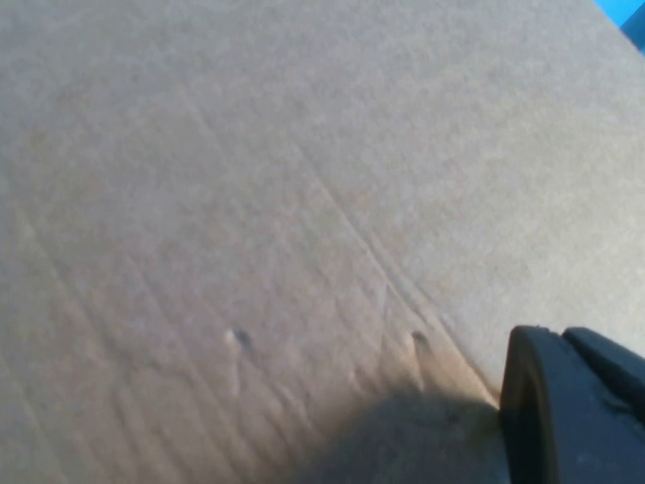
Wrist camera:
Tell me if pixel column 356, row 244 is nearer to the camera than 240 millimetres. yes
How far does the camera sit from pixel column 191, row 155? 106 millimetres
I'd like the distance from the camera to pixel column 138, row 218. 97 millimetres
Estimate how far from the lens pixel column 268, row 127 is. 116 millimetres
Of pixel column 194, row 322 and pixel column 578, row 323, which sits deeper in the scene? pixel column 578, row 323
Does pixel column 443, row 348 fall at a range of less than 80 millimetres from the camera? no
